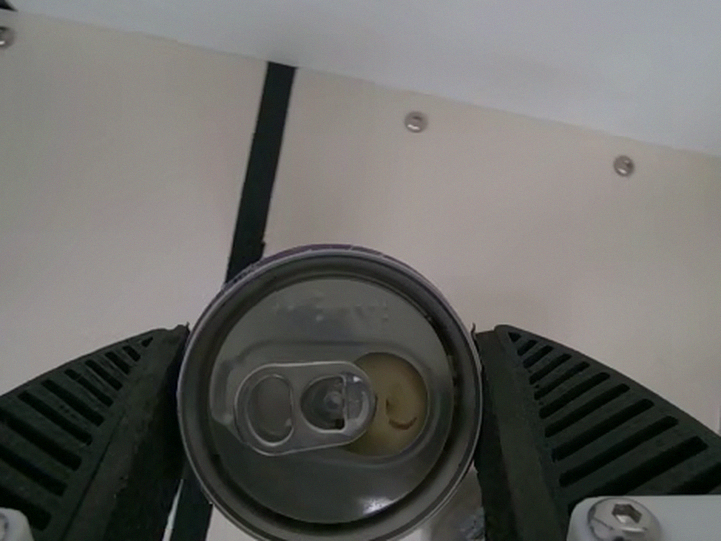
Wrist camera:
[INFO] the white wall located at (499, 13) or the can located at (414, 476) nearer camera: the can
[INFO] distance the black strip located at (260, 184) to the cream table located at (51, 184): 12.1 centimetres
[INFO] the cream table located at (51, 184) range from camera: 36.1 centimetres
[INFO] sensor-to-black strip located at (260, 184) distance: 37.1 centimetres
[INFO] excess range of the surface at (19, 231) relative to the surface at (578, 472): 27.6 centimetres
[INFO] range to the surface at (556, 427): 8.8 centimetres
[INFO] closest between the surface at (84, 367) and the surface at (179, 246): the surface at (84, 367)
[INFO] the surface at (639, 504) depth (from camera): 6.3 centimetres
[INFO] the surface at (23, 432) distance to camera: 8.6 centimetres
